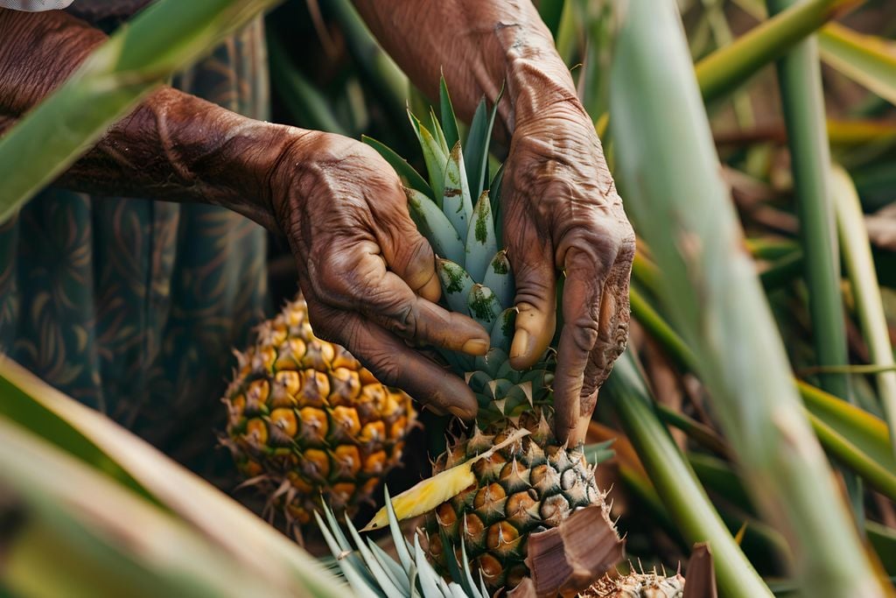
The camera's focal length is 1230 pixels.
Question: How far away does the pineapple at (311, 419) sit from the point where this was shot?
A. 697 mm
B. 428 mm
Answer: A

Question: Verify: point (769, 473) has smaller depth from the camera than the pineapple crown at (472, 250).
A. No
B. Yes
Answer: B

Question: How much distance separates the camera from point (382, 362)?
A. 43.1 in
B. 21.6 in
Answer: B

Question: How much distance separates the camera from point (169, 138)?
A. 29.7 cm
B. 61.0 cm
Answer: B

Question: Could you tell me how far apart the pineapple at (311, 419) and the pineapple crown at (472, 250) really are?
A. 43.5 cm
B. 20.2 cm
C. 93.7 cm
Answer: B

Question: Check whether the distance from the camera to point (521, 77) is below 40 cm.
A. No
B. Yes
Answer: A

